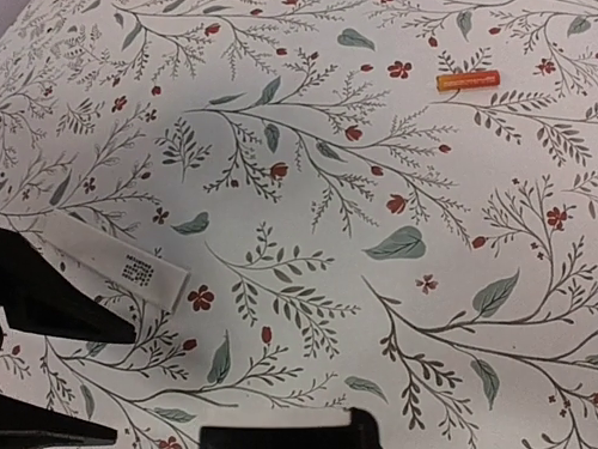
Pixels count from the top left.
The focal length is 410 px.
**Question:** Give me the range from the camera to the spot at pixel 213,393. In cm, please. No need to be exact. Digits only.
**Answer:** 22

**Question:** Give me the range from the camera to the spot at pixel 91,48. In cm, please. No need to be exact. Digits only.
**Answer:** 37

**Question:** Give me the range from the camera to the spot at pixel 144,218. In cm, please. No need to be exact. Digits only.
**Answer:** 27

**Question:** Give me the range from the camera to the spot at pixel 416,164. In cm, please. No need to be exact. Digits only.
**Answer:** 24

